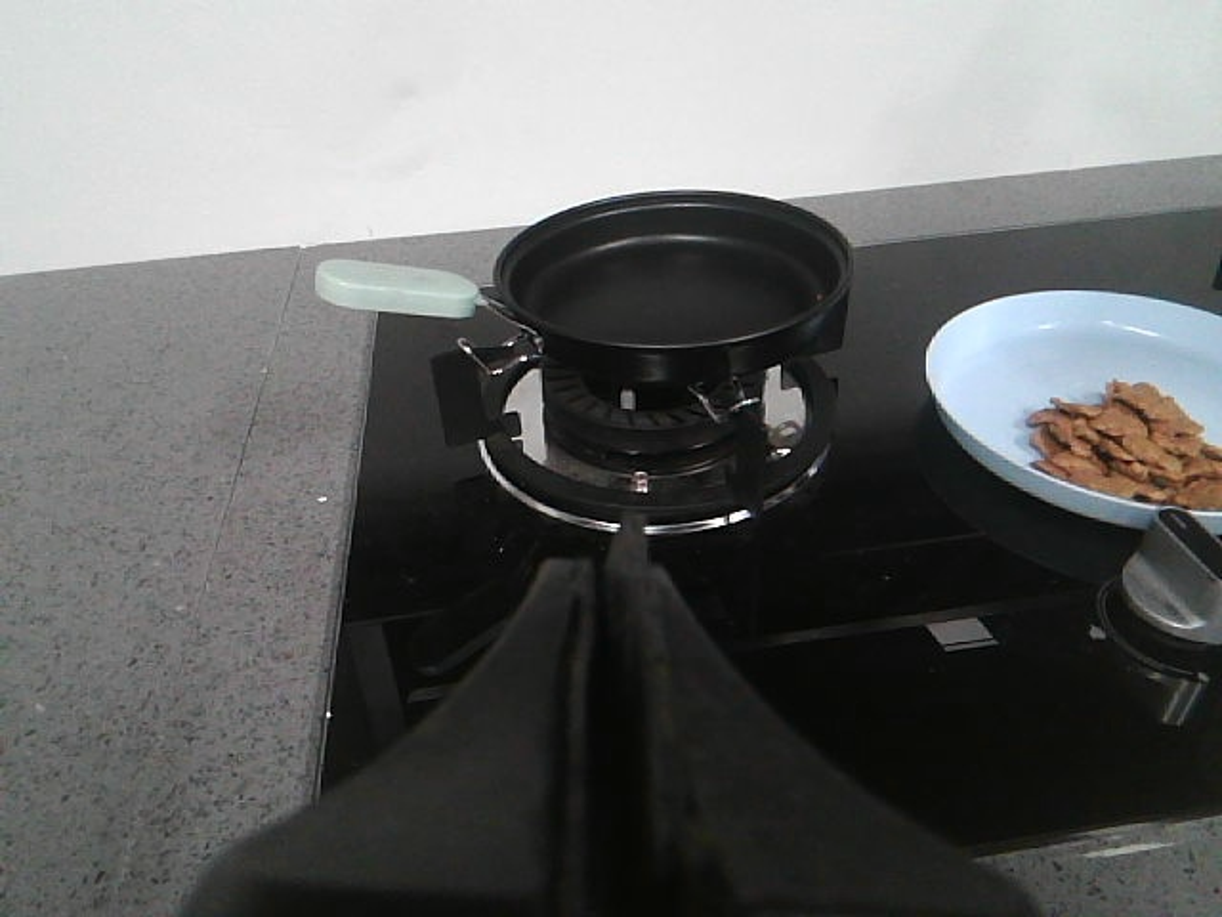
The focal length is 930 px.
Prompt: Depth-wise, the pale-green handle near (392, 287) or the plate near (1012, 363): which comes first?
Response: the pale-green handle

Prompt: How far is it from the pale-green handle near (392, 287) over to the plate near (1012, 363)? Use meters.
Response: 0.323 m

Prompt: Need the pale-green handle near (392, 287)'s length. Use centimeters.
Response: 6.5 cm

